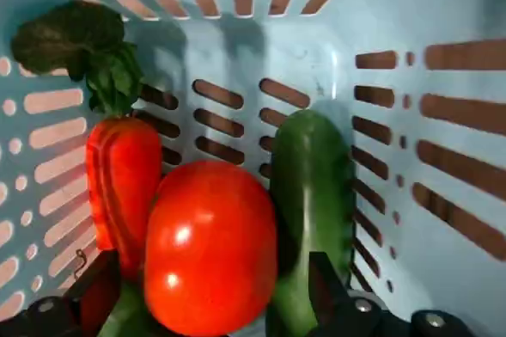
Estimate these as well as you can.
> If a laser pointer held at the green cucumber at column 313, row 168 put its dot on the tomato at column 210, row 266, in which direction across the image was it shining, left or right?
[1] left
[2] right
1
> If the tomato at column 210, row 266 were moved to the other side of the green cucumber, which way would it travel in the picture, left or right?
[1] left
[2] right
2
> Which side of the basket at column 374, row 29 do I nudge, right or left, so it ends up closer to the middle of the image?
[1] right
[2] left
1
